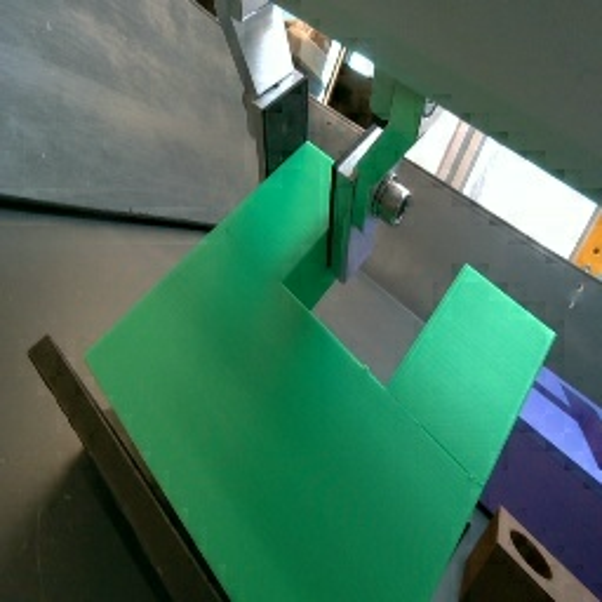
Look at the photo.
<question>Which has the lower depth value, the spot at pixel (407, 584) or the spot at pixel (132, 92)?</question>
<answer>the spot at pixel (407, 584)</answer>
<question>please estimate depth for the spot at pixel (396, 123)
A rough figure will do.</question>
<answer>10 cm</answer>
<question>Verify: the spot at pixel (497, 99) has smaller depth from the camera than the spot at pixel (259, 311). True or false?</question>
<answer>true</answer>
<question>If I'm looking through this camera, how far away is the spot at pixel (116, 549)? A rough figure will do.</question>
<answer>11 cm</answer>
<question>How far is the spot at pixel (198, 123) from where the picture was taken? A rough figure will do.</question>
<answer>38 cm</answer>
<question>Measure the spot at pixel (132, 92) to the spot at pixel (407, 584), straight line. A rough figure will do.</question>
<answer>34 cm</answer>
<question>In the actual world, the spot at pixel (259, 311) is how far from the spot at pixel (116, 549)? A rough figure will do.</question>
<answer>7 cm</answer>
